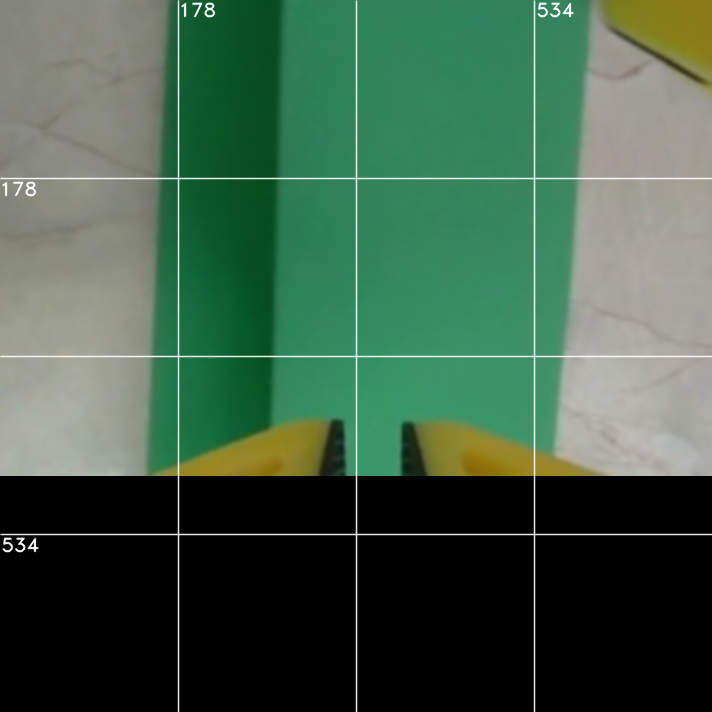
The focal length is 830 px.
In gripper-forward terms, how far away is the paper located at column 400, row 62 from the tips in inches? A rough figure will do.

3 inches

